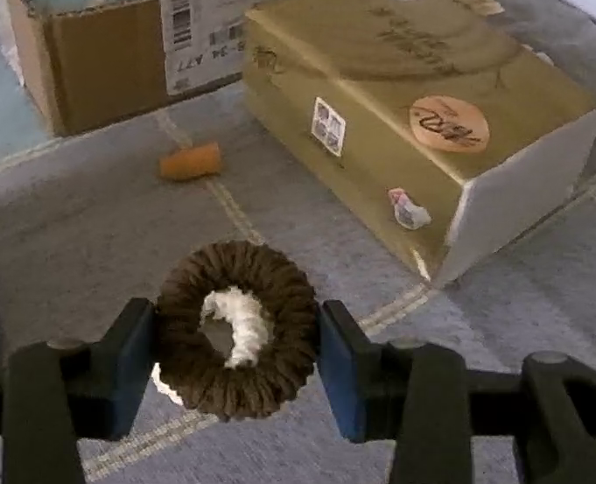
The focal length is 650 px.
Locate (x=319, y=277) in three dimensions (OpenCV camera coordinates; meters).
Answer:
(0.008, 0.014, 0.252)

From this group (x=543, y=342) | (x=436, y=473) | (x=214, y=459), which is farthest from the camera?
(x=543, y=342)

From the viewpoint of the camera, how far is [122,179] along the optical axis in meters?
0.277

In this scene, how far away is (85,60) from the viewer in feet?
0.866

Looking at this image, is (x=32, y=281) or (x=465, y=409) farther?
(x=32, y=281)

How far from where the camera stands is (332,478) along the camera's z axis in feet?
0.656

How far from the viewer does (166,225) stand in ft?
0.863

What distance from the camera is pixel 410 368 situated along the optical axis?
10.6 centimetres

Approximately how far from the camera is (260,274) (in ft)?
0.505

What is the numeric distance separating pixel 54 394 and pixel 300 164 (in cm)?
21.5

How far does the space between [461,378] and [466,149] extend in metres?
0.135

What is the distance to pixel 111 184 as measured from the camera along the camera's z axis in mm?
275

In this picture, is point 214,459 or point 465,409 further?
point 214,459

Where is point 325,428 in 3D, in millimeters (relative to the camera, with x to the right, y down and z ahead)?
(10, 62, 211)

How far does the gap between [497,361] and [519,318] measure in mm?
23

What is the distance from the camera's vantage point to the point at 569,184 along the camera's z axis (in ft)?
0.890

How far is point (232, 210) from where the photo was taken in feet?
0.887

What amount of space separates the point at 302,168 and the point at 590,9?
0.941 feet

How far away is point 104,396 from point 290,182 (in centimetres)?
19.3

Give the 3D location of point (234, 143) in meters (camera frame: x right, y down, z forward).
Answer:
(-0.029, -0.045, 0.297)

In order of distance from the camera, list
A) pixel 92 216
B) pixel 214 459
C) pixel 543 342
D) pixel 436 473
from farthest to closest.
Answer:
1. pixel 92 216
2. pixel 543 342
3. pixel 214 459
4. pixel 436 473

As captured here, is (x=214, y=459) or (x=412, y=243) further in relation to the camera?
(x=412, y=243)

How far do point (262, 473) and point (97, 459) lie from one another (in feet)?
0.174
